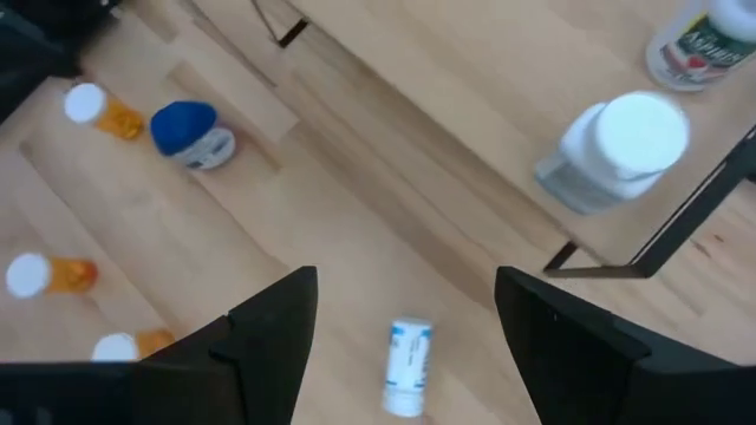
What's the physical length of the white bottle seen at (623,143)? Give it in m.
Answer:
0.083 meters
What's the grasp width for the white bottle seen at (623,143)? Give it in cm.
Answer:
4.8 centimeters
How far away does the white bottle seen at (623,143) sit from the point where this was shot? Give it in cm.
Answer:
17.6 centimeters
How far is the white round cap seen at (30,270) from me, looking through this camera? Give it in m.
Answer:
0.388 meters
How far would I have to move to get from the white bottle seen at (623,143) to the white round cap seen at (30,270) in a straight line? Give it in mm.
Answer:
518 millimeters
